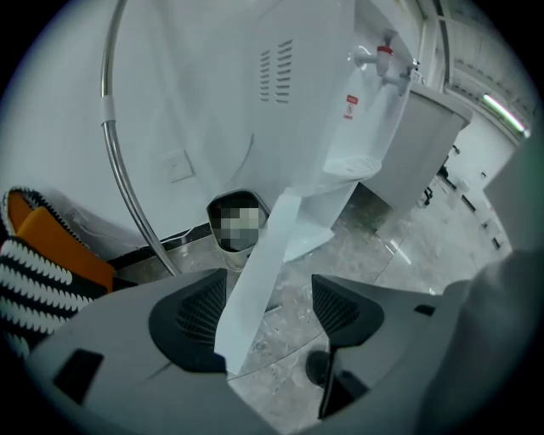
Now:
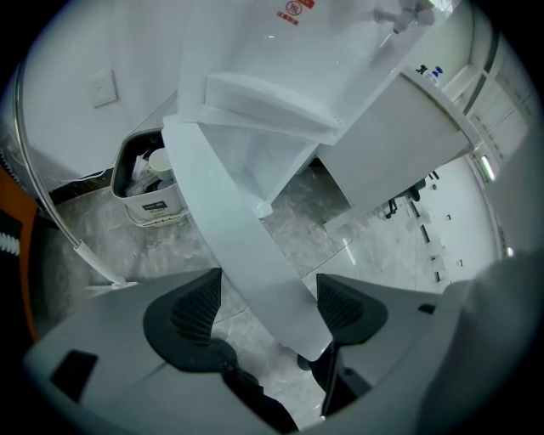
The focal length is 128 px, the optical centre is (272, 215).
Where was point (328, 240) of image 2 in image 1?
[383, 244]
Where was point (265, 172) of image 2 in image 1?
[322, 205]
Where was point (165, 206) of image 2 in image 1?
hidden
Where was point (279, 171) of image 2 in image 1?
[336, 202]
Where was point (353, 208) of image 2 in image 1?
[396, 210]
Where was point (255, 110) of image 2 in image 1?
[346, 182]
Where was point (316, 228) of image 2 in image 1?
[370, 237]
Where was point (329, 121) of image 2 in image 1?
[376, 170]
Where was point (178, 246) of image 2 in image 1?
hidden
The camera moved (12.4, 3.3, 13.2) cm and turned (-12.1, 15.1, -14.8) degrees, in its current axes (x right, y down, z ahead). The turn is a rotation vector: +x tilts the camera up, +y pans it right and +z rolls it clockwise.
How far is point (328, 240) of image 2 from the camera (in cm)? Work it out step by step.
Match in image 1: (383, 244)
Lens distortion: too large to triangulate
Depth: about 67.7 cm
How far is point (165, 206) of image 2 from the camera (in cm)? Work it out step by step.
Match in image 1: hidden, so can't triangulate
Depth: about 29.1 cm
